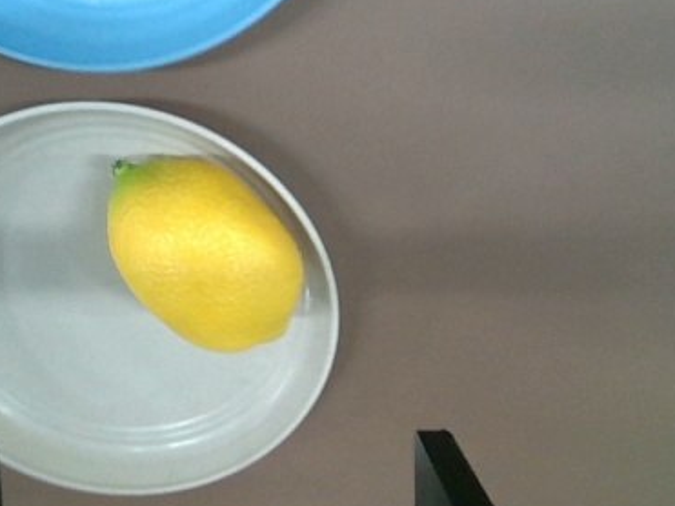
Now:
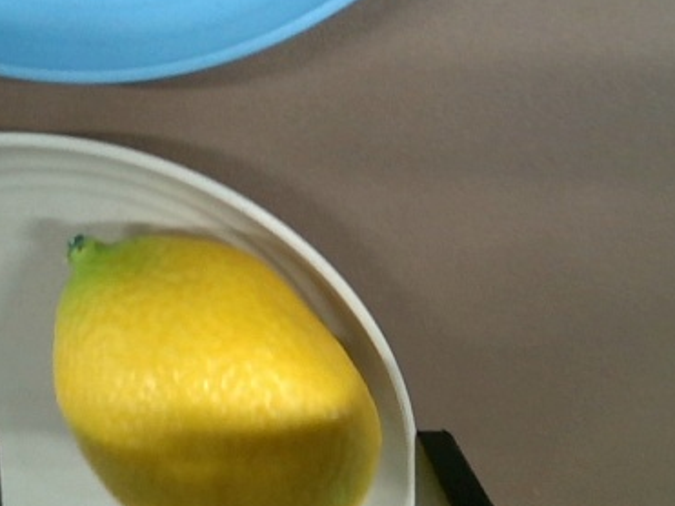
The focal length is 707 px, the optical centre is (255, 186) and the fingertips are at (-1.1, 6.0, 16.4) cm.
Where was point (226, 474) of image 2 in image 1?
[209, 287]
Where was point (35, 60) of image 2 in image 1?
[87, 58]
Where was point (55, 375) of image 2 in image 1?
[109, 241]
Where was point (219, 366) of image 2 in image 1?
[196, 225]
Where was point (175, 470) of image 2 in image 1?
[181, 287]
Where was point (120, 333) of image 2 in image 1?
[143, 210]
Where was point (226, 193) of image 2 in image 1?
[204, 131]
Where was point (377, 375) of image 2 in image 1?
[303, 238]
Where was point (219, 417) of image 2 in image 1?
[199, 253]
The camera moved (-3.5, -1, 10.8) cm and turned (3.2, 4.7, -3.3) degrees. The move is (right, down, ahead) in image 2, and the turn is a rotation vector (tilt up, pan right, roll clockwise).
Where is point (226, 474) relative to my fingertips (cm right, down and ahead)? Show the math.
In image 1: (209, 287)
Lens distortion: small
Corrected for the turn = (209, 287) rotated by (-3.2, -4.7, 3.3) degrees = (143, 324)
Parallax in y = 324 − 474 = -150 px
Pixels from centre = 324 − 186 = 138 px
Depth = (focal length × move down − pixels from centre × move ahead) / parallax = (707 × (-1) − 138 × 10.8) / (-150) = (-707 − 1490.4) / (-150) = -2197.4 / (-150) = 14.6 cm
Right of the camera = (x − centre x) × depth / focal length = (226 − 255) × 14.6 / 707 = -0.6 cm
Down from the camera = (y − centre y) × depth / focal length = (474 − 186) × 14.6 / 707 = 5.9 cm
From the fingertips = (right, down, depth) − fingertips = (-0.6, 5.9, 14.6) − (-1.1, 6.0, 16.4) = (0.5, -0.1, -1.8) cm
If I closed now, would that point be between the fingertips? yes
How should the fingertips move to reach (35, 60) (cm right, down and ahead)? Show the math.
In image 1: (87, 58)
Lens distortion: small
Corrected for the turn = (87, 58) rotated by (-3.2, -4.7, 3.3) degrees = (33, 85)
Parallax in y = 85 − 60 = 25 px
Pixels from centre = 85 − 186 = -101 px
Depth = (focal length × move down − pixels from centre × move ahead) / parallax = (707 × (-1) − (-101) × 10.8) / 25 = (-707 − (-1090.8)) / 25 = 383.8 / 25 = 15.4 cm
Right of the camera = (x − centre x) × depth / focal length = (35 − 255) × 15.4 / 707 = -4.8 cm
Down from the camera = (y − centre y) × depth / focal length = (60 − 186) × 15.4 / 707 = -2.7 cm
From the fingertips = (right, down, depth) − fingertips = (-4.8, -2.7, 15.4) − (-1.1, 6.0, 16.4) = (-3.7, -8.7, -1.0) cm
If I closed now, would that point be between the fingertips? no
